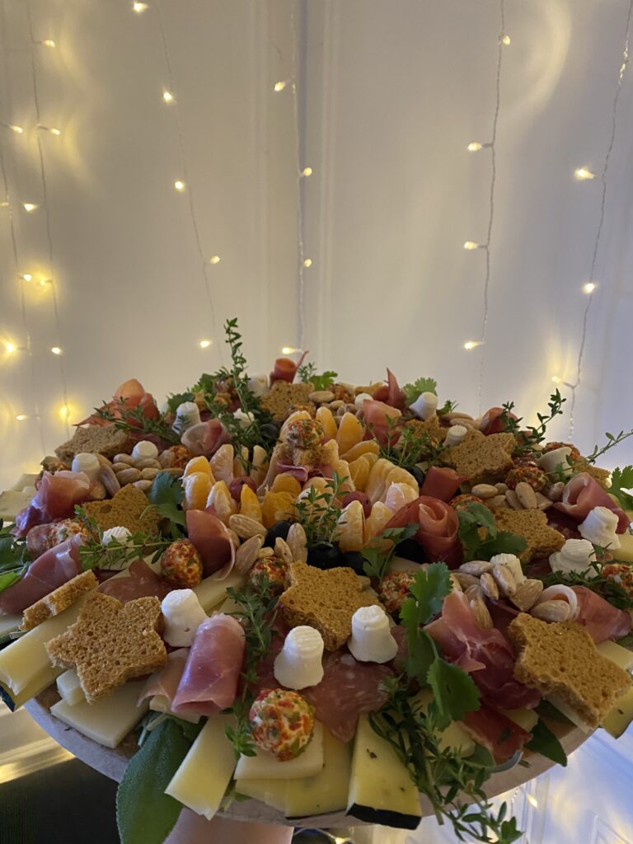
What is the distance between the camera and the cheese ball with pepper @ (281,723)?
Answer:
~351 millimetres
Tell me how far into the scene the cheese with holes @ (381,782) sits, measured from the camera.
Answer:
~347 millimetres
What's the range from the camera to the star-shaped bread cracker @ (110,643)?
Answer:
~395 millimetres
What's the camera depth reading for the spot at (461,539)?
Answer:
~459 millimetres
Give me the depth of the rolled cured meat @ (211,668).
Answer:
~377 millimetres
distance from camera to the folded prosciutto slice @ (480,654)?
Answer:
~380 millimetres
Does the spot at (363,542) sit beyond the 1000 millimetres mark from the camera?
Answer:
no
